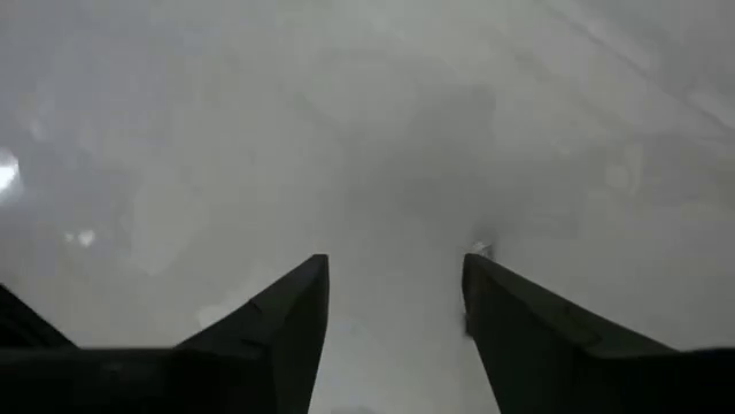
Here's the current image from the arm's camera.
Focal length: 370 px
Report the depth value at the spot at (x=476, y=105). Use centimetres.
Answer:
It's about 14.6 cm away.
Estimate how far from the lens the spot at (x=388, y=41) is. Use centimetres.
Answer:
Somewhere near 14.8 cm.
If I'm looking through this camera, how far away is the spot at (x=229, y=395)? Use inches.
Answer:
That's 1.7 in.
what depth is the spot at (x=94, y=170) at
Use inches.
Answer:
Estimated at 7.8 in.
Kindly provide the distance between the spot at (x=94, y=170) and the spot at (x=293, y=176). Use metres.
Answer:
0.116 m or so.
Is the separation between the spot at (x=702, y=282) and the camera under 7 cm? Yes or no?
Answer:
No
